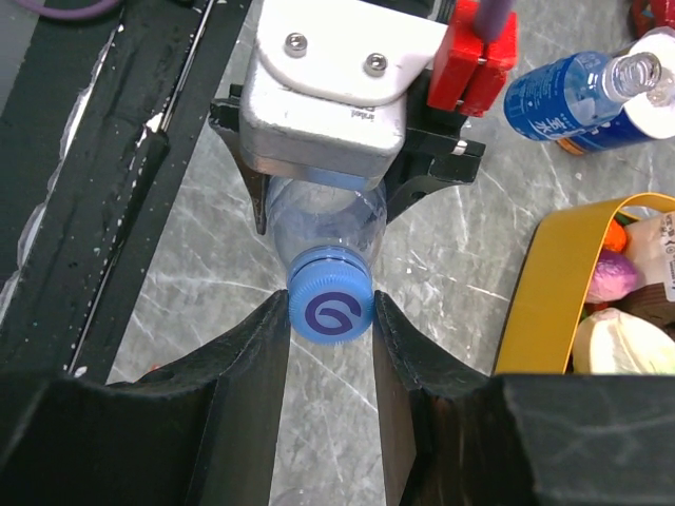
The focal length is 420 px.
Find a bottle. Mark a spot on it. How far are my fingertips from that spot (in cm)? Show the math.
Where the fingertips would meet: pixel (330, 302), depth ≈ 14.9 cm
Bottle: pixel (571, 95), depth ≈ 31.3 cm
Forward = object depth - fingertip depth = 31.3 - 14.9 = 16.4 cm
Right of the fingertips ≈ 17.7 cm
Down from the fingertips ≈ -13.7 cm
Total distance = sqrt(forward^2 + right^2 + down^2) = sqrt(16.4^2 + 17.7^2 + (-13.7)^2) = 27.7 cm
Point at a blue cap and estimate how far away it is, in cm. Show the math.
Position in the image: (331, 306)
Opposite edges: (331, 248), (331, 344)
Size in pixels = 344 - 248 = 96 px
Physical size ≈ 3.6 cm
Distance from the camera = focal length * physical size / size in pixels = 420 * 3.6 / 96 = 15.8 cm
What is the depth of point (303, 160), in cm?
11.3
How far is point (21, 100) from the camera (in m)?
0.36
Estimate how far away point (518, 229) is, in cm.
50.0
